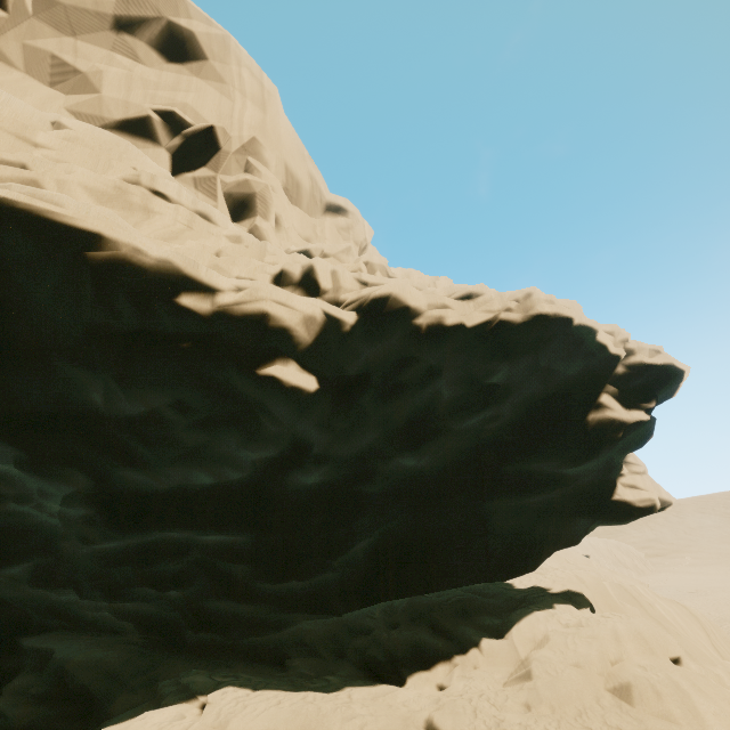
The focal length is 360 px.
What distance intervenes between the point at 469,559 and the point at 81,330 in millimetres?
12485

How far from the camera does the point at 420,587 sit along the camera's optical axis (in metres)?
11.7

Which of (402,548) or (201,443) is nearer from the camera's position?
(201,443)

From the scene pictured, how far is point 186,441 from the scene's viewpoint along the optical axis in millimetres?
7723

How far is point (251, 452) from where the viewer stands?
27.4 feet

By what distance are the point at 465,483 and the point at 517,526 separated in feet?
10.9

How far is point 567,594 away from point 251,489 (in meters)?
12.6

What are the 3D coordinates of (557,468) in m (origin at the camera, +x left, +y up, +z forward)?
(-6.13, -3.29, 11.64)

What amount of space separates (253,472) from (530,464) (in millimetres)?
8299

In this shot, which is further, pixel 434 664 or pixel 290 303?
pixel 434 664

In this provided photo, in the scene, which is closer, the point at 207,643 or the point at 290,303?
the point at 290,303

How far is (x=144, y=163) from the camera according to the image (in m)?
11.6

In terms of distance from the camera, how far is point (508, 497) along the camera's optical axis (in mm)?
11672

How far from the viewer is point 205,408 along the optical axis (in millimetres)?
7164

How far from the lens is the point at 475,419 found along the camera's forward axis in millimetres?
10531

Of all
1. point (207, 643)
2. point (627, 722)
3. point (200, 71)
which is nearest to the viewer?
point (627, 722)

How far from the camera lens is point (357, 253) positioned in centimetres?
3198

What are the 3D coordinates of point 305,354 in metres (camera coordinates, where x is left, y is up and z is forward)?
(1.22, 0.22, 7.43)

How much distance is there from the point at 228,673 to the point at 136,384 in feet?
23.2

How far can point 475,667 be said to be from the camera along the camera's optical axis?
31.3 feet

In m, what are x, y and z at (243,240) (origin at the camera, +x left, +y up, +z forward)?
(3.70, 3.80, 11.12)

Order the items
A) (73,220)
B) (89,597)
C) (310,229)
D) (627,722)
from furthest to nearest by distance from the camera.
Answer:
(310,229) > (89,597) > (627,722) > (73,220)

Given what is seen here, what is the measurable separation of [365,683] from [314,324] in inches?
336
